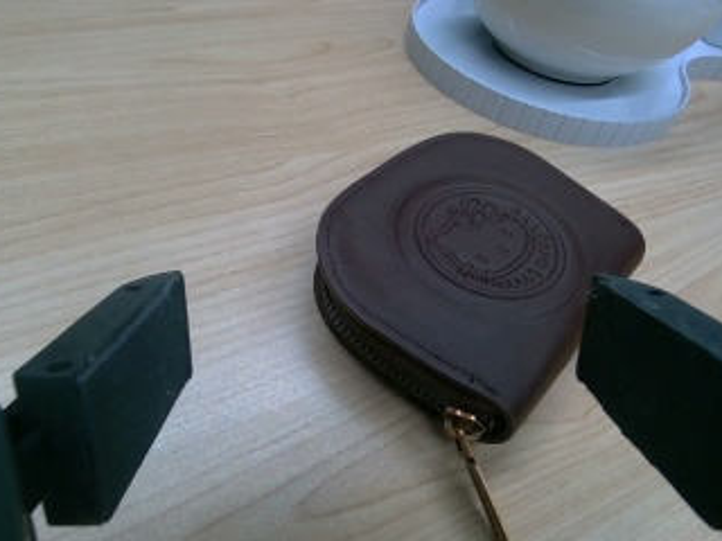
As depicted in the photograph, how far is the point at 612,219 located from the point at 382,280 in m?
0.091

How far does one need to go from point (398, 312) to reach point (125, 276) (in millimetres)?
91

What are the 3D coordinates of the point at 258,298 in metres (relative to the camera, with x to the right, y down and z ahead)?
(-0.034, 0.009, 0.162)

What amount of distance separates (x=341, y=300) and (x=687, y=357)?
83 millimetres

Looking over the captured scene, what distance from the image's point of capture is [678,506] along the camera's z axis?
14.3 cm

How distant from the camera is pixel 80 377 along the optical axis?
60 millimetres

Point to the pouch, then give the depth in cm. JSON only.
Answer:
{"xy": [474, 264], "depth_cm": 15.3}

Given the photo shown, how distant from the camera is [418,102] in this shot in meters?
0.260

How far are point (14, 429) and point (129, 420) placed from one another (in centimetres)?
1.5

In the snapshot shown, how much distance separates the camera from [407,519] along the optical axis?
127 millimetres

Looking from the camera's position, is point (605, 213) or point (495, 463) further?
point (605, 213)

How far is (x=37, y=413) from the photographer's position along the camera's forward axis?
0.061 meters

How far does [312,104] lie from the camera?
0.242m

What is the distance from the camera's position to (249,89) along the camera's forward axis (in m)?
0.241

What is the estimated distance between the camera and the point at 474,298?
0.144 meters

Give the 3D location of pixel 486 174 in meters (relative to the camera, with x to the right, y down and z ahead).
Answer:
(0.046, -0.035, 0.181)

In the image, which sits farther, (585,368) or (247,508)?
(247,508)

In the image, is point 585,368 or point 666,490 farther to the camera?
point 666,490
